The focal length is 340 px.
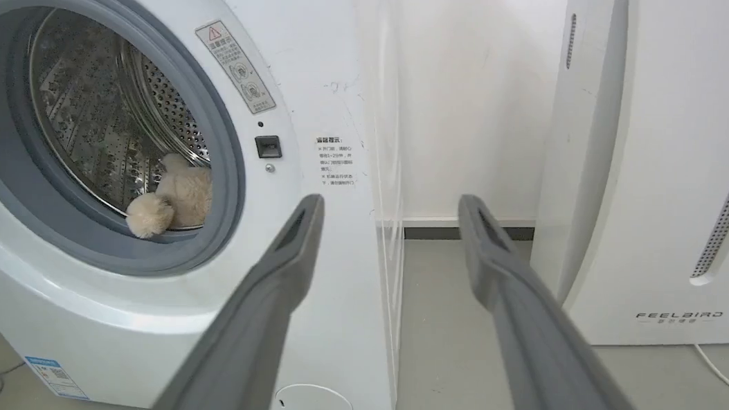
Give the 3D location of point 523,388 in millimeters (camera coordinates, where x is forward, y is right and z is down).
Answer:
(66, 31, 36)

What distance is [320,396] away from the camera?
0.492 metres

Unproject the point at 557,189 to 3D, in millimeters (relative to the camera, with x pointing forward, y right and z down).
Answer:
(574, 340, -27)

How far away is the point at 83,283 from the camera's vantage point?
18.68 inches

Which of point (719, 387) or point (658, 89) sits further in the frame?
point (719, 387)

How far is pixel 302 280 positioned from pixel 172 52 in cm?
29.2

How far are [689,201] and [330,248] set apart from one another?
48.6 cm

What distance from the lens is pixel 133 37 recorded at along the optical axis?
0.942 feet

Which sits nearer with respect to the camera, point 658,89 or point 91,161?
point 658,89

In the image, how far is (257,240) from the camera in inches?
15.30

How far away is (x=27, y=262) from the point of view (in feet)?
1.532

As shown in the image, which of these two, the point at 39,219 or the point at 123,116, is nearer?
the point at 39,219

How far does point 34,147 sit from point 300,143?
40.7 centimetres

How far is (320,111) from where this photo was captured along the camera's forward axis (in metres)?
0.280

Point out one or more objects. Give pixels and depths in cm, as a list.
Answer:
- white FEELBIRD appliance (691, 147): 39.2 cm

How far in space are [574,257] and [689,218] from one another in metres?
0.167

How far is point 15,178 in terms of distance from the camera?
41.9 centimetres

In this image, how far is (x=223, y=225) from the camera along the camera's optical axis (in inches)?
15.05
